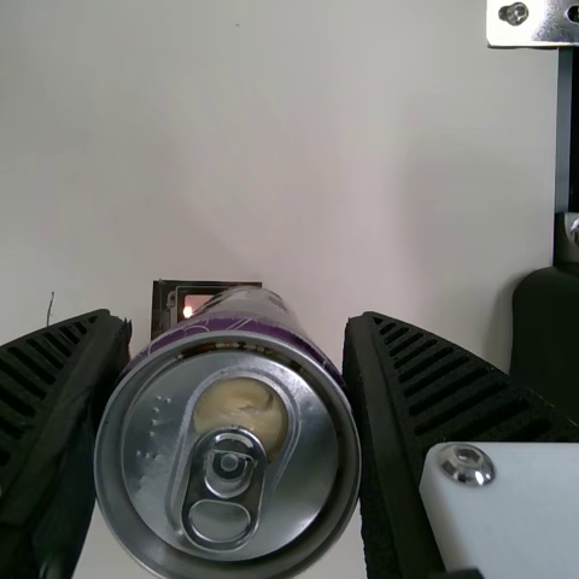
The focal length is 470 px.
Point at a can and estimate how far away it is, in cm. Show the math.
Position in the image: (227, 446)
Opposite edges: (118, 541), (336, 371)
Size in pixels = √((336 − 118)² + (541 − 371)²) = 276 px
True size ≈ 5.9 cm
Distance = focal length × true size ÷ size in pixels = 470 × 5.9 ÷ 276 = 10.0 cm
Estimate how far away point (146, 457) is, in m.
0.100
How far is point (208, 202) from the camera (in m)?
0.254
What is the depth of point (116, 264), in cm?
25.4
